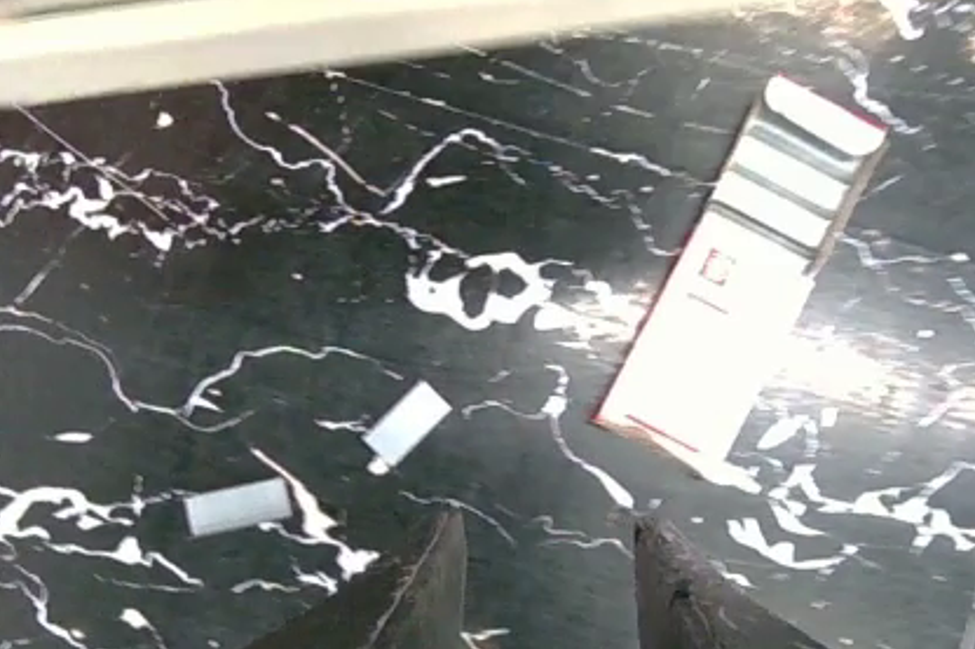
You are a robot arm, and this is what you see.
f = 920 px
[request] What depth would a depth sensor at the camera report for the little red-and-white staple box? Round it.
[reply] 27 centimeters
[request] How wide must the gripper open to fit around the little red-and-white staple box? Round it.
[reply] 4 centimeters
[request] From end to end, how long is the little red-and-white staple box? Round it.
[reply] 12 centimeters
